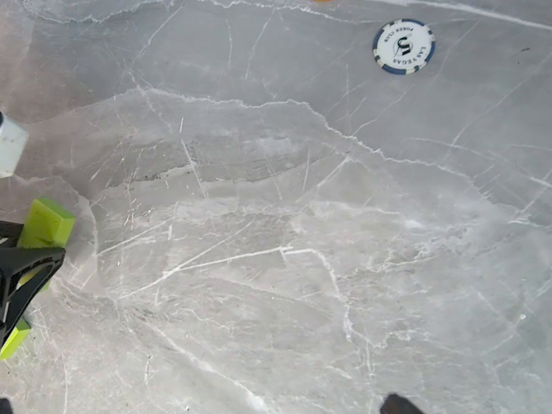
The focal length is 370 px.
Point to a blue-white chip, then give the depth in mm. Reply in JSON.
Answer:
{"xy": [402, 46], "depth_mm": 295}

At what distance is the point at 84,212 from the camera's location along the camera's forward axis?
0.961 feet

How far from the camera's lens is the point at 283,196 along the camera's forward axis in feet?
0.928

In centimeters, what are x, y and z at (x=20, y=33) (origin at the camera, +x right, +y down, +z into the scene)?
(-26.3, -16.8, 33.8)

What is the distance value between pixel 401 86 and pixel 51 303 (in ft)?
1.038

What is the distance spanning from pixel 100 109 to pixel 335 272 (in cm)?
23.7

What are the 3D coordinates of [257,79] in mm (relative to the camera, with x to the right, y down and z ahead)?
(-17, -96, 303)

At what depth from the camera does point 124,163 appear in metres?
0.299

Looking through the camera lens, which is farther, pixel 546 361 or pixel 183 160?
pixel 183 160

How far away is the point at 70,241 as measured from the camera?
28.9 centimetres

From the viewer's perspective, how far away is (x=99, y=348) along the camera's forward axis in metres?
0.270

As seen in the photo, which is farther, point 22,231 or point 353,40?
point 353,40

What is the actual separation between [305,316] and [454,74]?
18.8 cm

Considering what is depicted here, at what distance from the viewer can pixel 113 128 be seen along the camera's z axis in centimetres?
30.7

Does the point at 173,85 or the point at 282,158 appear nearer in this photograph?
the point at 282,158

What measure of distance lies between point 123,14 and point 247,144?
0.177 meters

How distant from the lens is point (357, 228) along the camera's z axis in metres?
0.274

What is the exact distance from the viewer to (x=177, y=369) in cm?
26.4
